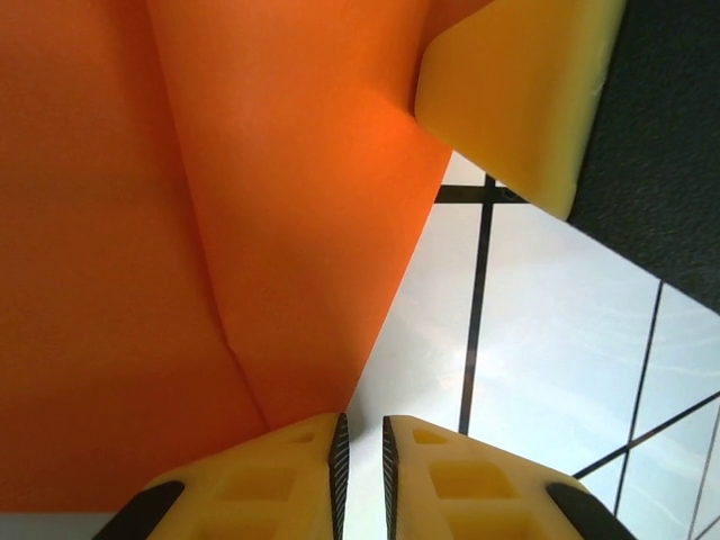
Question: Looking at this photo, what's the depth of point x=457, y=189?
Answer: 9.8 cm

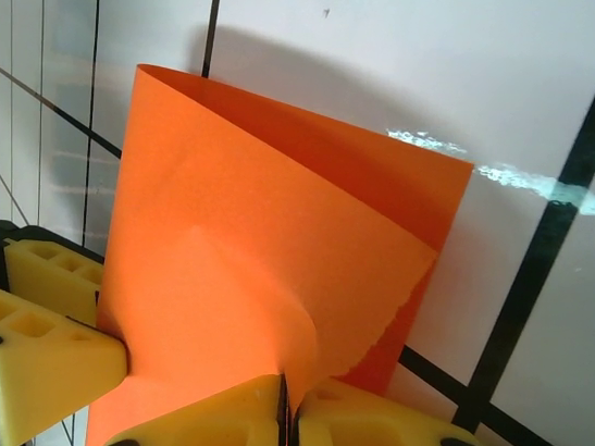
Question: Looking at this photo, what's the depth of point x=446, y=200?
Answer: 7.3 cm

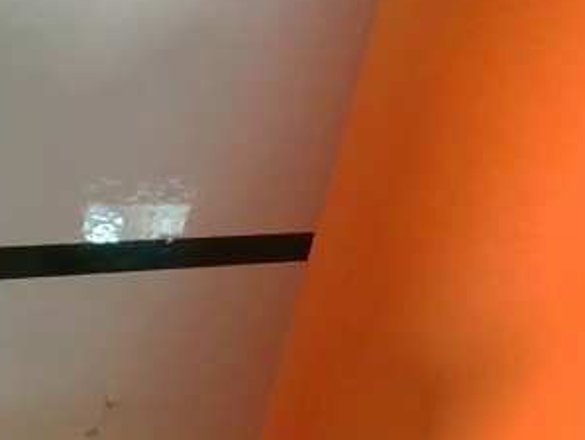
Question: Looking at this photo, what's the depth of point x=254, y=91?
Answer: 10.5 cm

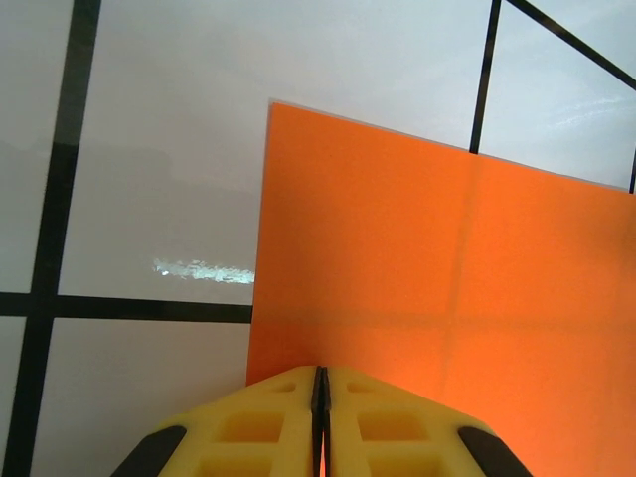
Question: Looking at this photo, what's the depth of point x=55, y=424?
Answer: 6.9 cm

